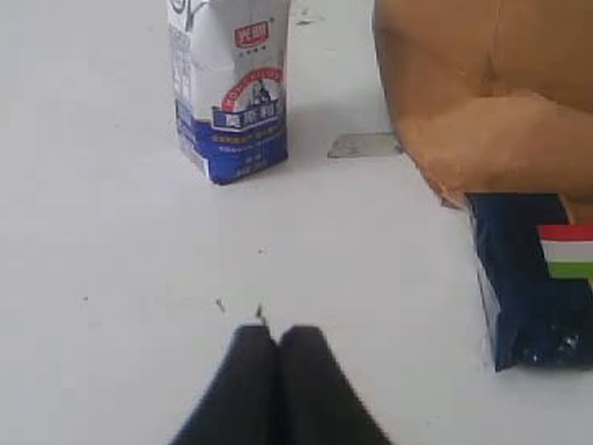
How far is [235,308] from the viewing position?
1.085ft

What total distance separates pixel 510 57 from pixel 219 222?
147 millimetres

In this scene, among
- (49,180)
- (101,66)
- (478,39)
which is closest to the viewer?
(478,39)

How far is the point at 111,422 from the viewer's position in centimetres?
28.8

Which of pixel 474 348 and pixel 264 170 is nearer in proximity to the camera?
pixel 474 348

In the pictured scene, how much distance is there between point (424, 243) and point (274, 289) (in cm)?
7.3

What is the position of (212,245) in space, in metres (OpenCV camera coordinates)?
(-0.038, 0.010, 0.359)

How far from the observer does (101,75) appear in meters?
0.466

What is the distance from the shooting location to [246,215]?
375 mm

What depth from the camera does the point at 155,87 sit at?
45.8 cm

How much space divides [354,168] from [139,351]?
0.150 meters

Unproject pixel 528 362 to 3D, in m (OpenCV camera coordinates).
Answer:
(0.086, 0.052, 0.307)

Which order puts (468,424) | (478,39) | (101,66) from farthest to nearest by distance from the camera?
(101,66), (478,39), (468,424)

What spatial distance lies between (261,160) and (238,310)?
0.093m

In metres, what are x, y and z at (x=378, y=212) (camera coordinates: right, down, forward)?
(0.039, -0.005, 0.379)

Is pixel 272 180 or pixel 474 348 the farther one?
pixel 272 180

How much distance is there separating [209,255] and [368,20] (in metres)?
0.244

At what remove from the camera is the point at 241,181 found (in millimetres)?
394

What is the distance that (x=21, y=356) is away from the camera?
309 millimetres

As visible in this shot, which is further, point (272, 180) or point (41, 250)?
point (272, 180)

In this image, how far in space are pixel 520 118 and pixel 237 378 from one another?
0.279 metres

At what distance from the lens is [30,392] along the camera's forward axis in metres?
0.297

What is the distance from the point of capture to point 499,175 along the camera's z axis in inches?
14.35
